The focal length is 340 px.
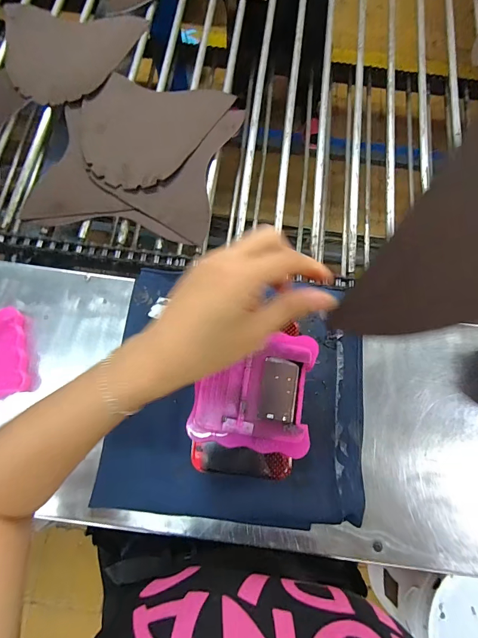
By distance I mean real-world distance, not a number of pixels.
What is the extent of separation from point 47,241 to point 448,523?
2.097ft

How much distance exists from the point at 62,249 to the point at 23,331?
0.441 ft

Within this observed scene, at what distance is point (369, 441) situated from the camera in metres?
0.429

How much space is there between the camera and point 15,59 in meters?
0.579

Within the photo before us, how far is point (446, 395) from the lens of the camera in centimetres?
44.3

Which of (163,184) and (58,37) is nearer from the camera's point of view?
(163,184)

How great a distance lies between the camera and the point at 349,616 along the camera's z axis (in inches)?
9.21

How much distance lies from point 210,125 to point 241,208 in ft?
0.526

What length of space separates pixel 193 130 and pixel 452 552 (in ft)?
2.202

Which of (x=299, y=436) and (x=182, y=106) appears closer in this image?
(x=299, y=436)

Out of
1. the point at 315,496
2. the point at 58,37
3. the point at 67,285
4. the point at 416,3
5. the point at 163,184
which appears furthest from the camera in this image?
the point at 416,3

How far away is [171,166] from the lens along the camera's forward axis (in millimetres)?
533

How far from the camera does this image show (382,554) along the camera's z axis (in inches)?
15.50

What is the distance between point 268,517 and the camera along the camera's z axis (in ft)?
1.289

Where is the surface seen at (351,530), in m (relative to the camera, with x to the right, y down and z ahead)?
(0.130, 0.244, 0.401)

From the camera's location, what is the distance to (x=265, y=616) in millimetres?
221

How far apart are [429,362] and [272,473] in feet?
0.896

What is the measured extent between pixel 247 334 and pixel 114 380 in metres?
0.090

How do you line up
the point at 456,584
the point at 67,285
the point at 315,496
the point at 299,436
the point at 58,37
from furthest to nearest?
the point at 456,584
the point at 58,37
the point at 67,285
the point at 315,496
the point at 299,436

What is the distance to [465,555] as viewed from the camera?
39.3cm

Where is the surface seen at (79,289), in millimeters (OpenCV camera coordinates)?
(-217, -41, 465)

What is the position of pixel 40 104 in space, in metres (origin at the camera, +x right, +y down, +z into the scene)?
(-0.326, -0.352, 0.556)

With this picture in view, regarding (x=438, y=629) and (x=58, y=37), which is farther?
(x=438, y=629)
